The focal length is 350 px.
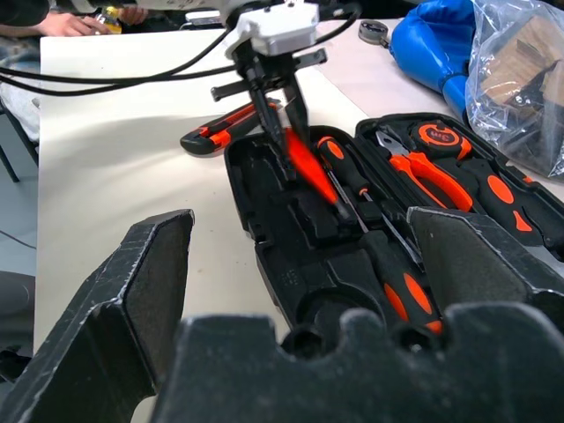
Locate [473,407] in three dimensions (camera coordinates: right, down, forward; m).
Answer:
(0.023, 0.024, 0.041)

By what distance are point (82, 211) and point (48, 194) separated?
0.135 feet

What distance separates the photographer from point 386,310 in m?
0.237

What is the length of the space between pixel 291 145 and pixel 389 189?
96 millimetres

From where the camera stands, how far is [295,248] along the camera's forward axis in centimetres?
27.2

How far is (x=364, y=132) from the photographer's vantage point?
37.9 centimetres

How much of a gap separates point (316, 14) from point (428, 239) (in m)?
0.199

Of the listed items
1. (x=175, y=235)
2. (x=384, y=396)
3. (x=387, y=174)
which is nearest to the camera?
(x=384, y=396)

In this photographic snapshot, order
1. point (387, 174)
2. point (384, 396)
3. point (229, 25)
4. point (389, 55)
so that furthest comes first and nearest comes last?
point (389, 55) > point (387, 174) > point (229, 25) > point (384, 396)

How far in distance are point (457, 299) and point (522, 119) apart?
387 mm

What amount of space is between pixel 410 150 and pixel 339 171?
3.74 inches

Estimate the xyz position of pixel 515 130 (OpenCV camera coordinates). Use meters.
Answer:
(0.260, -0.084, 0.374)

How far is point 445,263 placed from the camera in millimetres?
83

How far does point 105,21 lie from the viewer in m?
0.805

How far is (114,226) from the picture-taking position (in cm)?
29.1

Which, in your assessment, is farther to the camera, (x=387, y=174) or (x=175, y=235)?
(x=387, y=174)

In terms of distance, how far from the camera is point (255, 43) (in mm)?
241

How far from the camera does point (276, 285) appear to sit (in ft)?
0.789

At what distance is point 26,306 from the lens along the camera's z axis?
1.257 ft

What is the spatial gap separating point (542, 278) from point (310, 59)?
0.889ft

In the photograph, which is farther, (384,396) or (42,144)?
(42,144)

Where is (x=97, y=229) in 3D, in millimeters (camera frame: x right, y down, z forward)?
(-148, 17, 287)

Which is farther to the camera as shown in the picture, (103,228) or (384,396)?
(103,228)
